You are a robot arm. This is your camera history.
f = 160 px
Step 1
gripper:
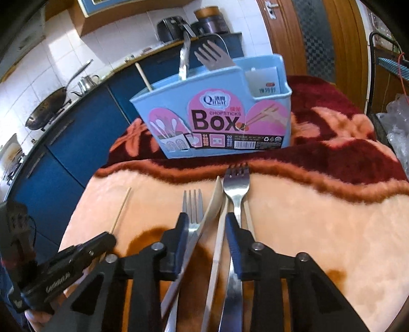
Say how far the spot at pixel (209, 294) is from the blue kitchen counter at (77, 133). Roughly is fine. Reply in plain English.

My estimate is 0.74 meters.

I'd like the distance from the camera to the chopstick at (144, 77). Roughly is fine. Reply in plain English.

Roughly 0.19 meters from the viewpoint.

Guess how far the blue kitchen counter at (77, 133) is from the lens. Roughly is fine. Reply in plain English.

That's 0.49 meters.

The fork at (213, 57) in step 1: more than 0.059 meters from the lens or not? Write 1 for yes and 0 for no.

1

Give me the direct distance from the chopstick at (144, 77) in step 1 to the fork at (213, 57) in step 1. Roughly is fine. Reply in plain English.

Just about 0.13 meters.

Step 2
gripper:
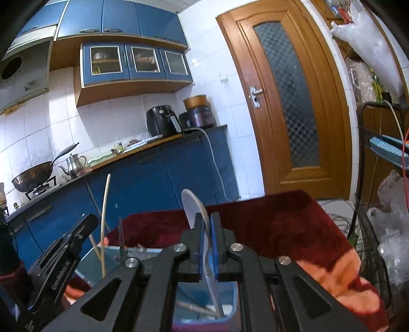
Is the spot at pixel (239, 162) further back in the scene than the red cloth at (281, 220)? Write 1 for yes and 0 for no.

1

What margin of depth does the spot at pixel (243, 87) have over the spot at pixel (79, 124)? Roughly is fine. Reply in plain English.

0.28 meters.

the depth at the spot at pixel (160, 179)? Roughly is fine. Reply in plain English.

The depth is 0.89 meters.

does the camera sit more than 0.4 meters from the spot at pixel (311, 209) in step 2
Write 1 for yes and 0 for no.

0

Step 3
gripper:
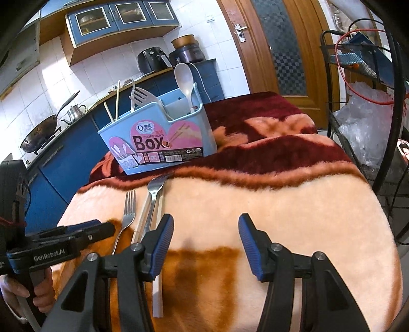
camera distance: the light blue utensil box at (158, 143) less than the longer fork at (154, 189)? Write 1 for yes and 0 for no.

0

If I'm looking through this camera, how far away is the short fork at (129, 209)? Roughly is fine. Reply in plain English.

0.20 meters, roughly.

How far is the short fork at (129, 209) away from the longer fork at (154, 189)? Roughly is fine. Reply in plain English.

Close to 0.05 meters.

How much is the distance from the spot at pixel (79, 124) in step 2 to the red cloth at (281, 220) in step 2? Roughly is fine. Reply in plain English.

approx 1.34 meters

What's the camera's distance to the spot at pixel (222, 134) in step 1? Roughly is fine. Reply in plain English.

Looks like 0.18 meters.

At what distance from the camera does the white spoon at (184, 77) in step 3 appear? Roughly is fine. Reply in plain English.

The camera is 0.20 meters from the white spoon at (184, 77) in step 3.

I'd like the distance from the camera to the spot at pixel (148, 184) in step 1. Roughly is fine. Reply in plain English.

Close to 0.21 meters.

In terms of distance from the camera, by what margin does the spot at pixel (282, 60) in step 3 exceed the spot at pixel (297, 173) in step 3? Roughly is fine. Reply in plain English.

The spot at pixel (282, 60) in step 3 is 0.74 meters farther back.

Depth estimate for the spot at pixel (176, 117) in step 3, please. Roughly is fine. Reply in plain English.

About 0.26 meters.

